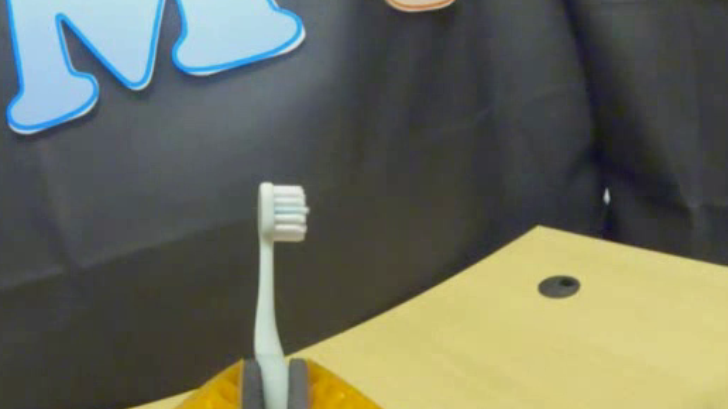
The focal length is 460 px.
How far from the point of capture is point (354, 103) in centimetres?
62.1

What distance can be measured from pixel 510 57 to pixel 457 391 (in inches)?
25.79

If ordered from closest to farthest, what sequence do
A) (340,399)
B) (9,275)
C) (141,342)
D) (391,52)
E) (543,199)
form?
(340,399)
(9,275)
(141,342)
(391,52)
(543,199)

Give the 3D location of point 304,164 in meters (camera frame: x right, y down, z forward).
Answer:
(-0.080, -0.061, 0.601)

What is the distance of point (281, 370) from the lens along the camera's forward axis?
4.89 inches

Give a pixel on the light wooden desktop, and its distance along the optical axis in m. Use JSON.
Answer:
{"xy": [584, 388], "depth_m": 0.368}

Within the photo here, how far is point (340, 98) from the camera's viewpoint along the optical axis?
610 mm

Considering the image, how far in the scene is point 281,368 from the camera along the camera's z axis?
0.125 metres

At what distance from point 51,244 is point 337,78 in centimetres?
45.5

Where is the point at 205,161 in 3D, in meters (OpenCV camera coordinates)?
(-0.200, -0.061, 0.543)

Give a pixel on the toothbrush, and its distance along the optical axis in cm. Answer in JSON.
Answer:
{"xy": [267, 320], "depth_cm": 13.9}

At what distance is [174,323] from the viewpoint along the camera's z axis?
539mm

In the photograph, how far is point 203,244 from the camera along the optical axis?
551mm

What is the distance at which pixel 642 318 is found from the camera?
44.0cm

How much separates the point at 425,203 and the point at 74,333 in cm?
55.0

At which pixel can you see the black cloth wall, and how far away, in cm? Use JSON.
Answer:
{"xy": [76, 247], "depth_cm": 46.4}

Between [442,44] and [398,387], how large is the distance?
0.580m

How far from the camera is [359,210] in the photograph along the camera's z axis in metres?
0.639

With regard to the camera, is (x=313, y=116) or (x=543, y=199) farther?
(x=543, y=199)
